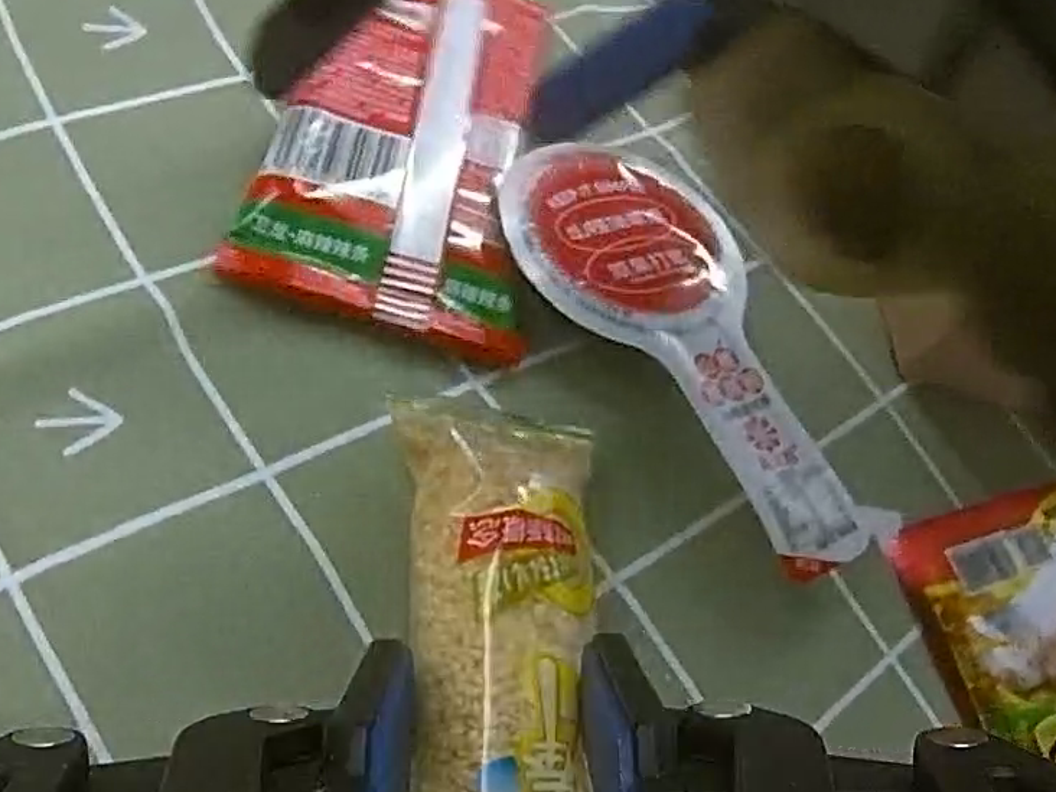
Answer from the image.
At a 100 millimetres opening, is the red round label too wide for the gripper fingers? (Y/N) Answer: N
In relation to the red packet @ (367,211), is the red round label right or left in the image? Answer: right
